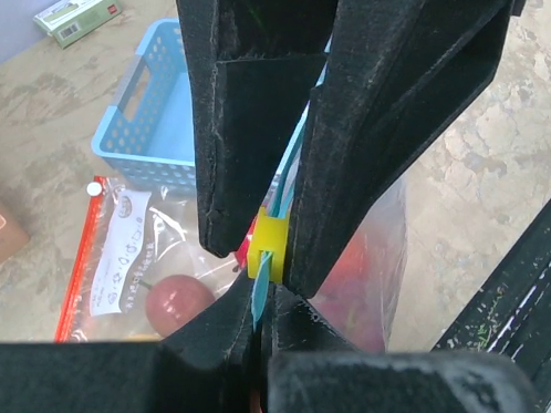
Question: The red fruit at [178, 298] on the left side of the tool? True or false?
Answer: true

Question: Tell me the along-axis distance from the gripper's tips to the red fruit at [178, 298]. (Unit: centimetres) Use a full sentence.
Answer: The approach depth from the fingertips to the red fruit at [178, 298] is about 10.4 cm.

